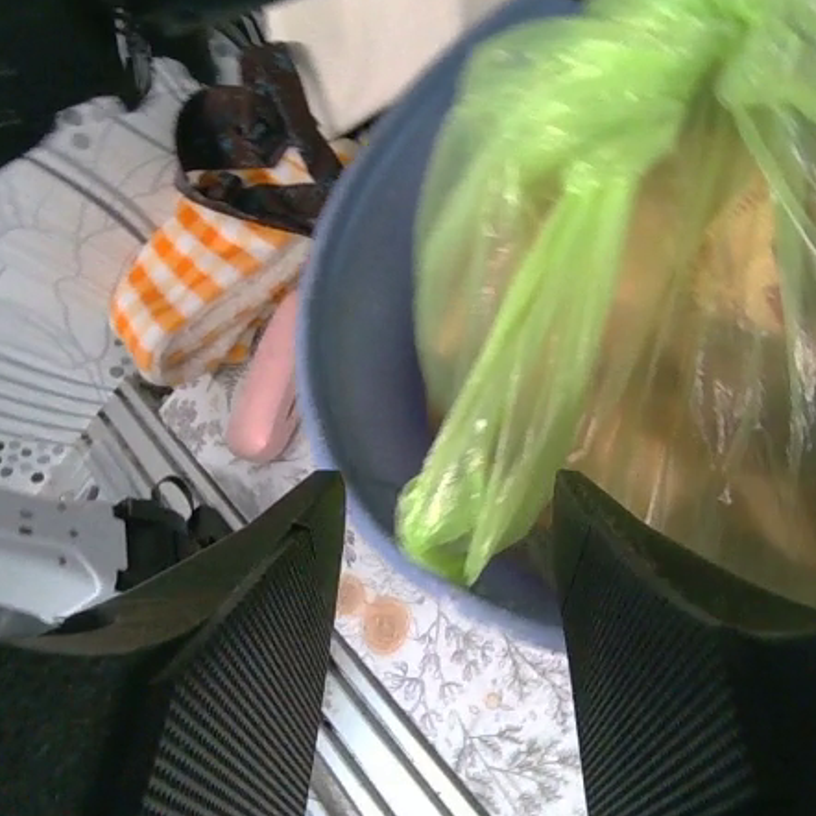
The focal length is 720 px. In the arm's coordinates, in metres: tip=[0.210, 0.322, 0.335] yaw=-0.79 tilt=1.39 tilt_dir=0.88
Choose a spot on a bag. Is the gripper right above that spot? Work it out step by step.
Bag: at (471, 475)
Where the gripper would land: (488, 508)
Offset right in the image ≈ -0.001 m
Offset up in the image ≈ 0.007 m
Image right, in the arm's axes = (cos(yaw), sin(yaw)) = (cos(-0.79), sin(-0.79)) = (0.704, -0.710)
Image up, in the arm's axes = (-sin(yaw), cos(yaw)) = (0.710, 0.704)
Move = offset right × image right + offset up × image up = -0.001 × (0.704, -0.710) + 0.007 × (0.710, 0.704) = (0.004, 0.006) m
Goal = tip + move = (0.210, 0.322) + (0.004, 0.006) = (0.214, 0.328) m
Length of the move = √(0.004² + 0.006²) = 0.007 m
Lined up (within 0.02 m)? 0.007 < 0.02, so yes
